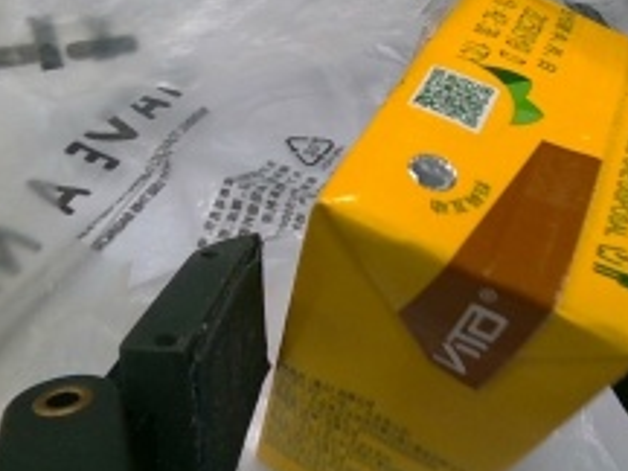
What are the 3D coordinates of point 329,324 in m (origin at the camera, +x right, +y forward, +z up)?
(0.002, 0.084, -0.012)

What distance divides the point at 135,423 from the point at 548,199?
0.055 metres

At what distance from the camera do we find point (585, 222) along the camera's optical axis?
0.073 metres

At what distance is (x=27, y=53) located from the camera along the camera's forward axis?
188mm

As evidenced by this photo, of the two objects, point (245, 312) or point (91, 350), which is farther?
point (91, 350)

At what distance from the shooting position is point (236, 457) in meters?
0.085

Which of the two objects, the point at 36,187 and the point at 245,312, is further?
the point at 36,187

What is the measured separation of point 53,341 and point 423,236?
4.99 inches

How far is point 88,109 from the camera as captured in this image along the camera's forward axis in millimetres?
202

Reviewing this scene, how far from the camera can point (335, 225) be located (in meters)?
0.071

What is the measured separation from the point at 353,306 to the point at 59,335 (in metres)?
0.113

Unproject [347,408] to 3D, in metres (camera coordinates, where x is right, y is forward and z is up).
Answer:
(0.005, 0.098, -0.027)

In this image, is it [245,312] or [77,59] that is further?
[77,59]

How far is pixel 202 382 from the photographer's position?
0.238 feet

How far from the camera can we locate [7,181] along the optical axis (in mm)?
179

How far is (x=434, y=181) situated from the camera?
7.4 centimetres

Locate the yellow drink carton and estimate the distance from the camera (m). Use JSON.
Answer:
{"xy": [475, 260], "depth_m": 0.068}

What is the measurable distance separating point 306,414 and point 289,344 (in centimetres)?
1.7
